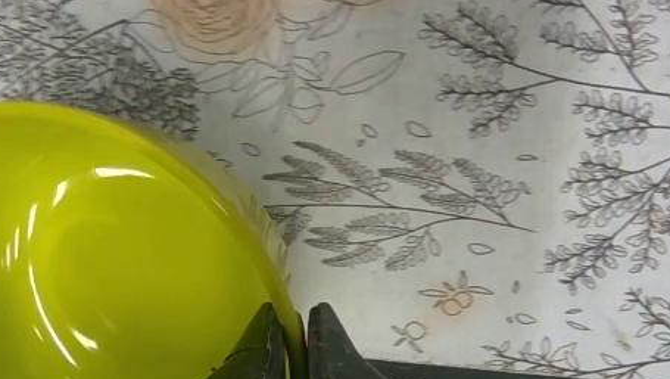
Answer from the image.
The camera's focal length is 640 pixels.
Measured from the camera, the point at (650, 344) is 17 cm away.
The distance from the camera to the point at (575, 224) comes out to 17 cm.
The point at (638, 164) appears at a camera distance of 17 cm.
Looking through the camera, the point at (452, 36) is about 17 cm away.
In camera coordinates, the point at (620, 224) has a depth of 17 cm.
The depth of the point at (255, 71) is 18 cm.
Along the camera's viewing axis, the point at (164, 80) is 19 cm out.
